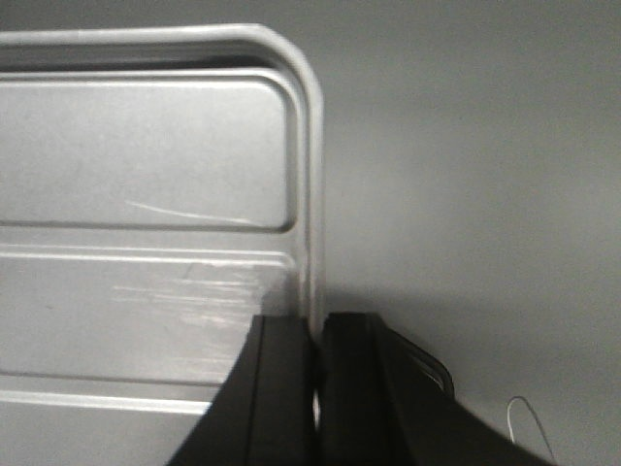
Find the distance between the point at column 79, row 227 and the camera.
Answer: 12.8 centimeters.
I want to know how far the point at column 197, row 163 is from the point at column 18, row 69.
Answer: 5.0 centimeters.
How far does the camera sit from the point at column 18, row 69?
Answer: 12.0 centimeters.
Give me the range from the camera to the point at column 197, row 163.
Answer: 11.9 centimeters.
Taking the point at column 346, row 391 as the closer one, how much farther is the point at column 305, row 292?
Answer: 3.4 centimeters.
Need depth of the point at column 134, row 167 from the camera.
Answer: 12.2 centimeters.
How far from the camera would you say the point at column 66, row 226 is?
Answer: 12.8 centimeters.
